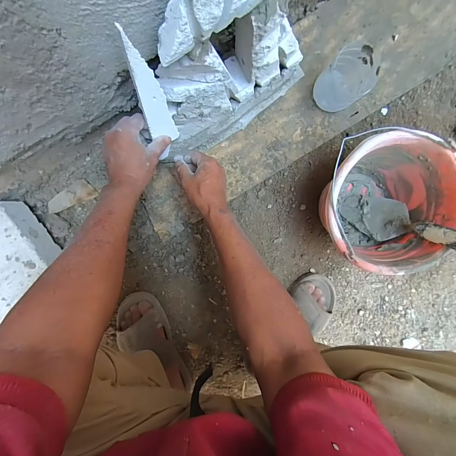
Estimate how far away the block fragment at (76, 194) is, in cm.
57.0
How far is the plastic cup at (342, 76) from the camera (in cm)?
48.9
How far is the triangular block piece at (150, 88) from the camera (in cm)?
37.4
